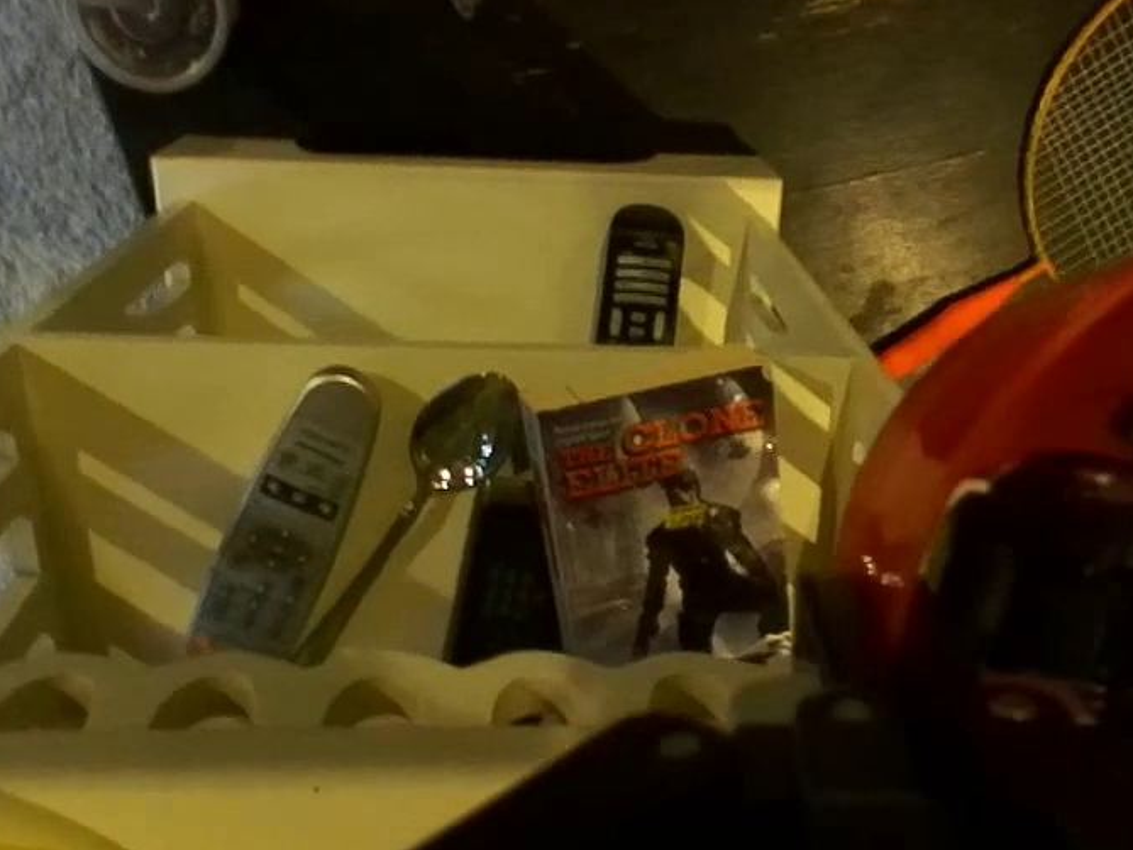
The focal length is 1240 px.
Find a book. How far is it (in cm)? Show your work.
Position in the image: (659, 512)
Edge pixels: (546, 531), (780, 511)
Size in pixels = √((780 − 546)² + (531 − 511)²) = 235 px
Actual size ≈ 11.1 cm
Depth = focal length × actual size ÷ size in pixels = 1240 × 11.1 ÷ 235 = 58.6 cm
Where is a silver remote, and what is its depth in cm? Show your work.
Position in the image: (298, 503)
Edge pixels: (244, 499), (342, 538)
Size in pixels = √((342 − 244)² + (538 − 499)²) = 105 px
Actual size ≈ 4.6 cm
Depth = focal length × actual size ÷ size in pixels = 1240 × 4.6 ÷ 105 = 54.3 cm
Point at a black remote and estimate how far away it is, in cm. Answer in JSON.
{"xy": [644, 249], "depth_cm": 85.9}
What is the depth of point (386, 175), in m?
0.856
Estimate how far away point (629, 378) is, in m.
0.541
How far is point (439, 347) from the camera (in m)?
0.561
